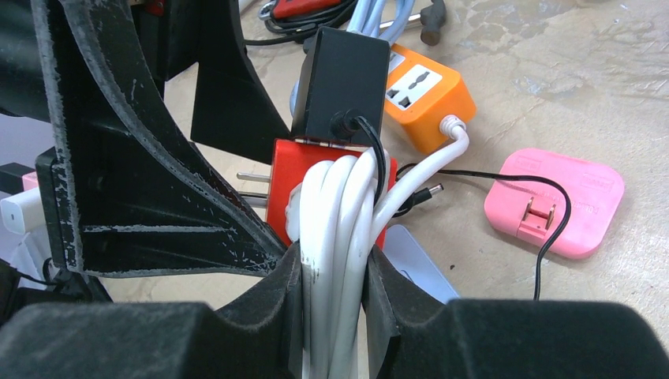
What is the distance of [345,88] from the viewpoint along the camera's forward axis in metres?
0.133

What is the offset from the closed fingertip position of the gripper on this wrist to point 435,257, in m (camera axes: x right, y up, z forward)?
(0.067, -0.018, 0.088)

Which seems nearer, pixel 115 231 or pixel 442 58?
pixel 115 231

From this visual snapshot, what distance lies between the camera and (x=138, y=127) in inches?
3.88

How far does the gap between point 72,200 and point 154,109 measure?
38 mm

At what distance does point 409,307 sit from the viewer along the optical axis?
0.261ft

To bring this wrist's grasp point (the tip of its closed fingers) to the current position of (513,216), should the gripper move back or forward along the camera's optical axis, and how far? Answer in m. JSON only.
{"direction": "forward", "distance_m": 0.057}

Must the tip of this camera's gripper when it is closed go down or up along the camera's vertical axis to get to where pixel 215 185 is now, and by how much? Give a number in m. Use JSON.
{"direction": "up", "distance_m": 0.029}

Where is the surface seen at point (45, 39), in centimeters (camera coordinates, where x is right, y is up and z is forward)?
(-7.1, 3.7, 8.1)

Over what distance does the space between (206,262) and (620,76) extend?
277 millimetres

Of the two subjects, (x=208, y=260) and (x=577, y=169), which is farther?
(x=577, y=169)

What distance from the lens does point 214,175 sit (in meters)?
0.126

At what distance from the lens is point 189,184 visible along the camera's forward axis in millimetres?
118

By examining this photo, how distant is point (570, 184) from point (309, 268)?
0.171 meters

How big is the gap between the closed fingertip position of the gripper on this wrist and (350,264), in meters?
0.037

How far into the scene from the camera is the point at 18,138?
529mm

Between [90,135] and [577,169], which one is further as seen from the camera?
[577,169]

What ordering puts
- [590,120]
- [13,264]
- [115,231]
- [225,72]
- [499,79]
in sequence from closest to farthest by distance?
[115,231] < [225,72] < [590,120] < [499,79] < [13,264]

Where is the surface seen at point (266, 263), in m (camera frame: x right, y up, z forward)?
(-0.032, -0.029, 0.145)

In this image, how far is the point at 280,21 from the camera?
1.436ft

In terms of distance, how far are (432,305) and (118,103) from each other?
97 mm

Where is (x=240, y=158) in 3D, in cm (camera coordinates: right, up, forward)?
(-11.4, 4.1, 38.8)

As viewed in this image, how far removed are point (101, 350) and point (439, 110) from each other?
0.215 m

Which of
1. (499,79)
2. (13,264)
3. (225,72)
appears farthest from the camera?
(13,264)

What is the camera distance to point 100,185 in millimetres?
116

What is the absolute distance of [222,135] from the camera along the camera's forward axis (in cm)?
21.7

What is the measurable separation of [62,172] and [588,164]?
0.809ft
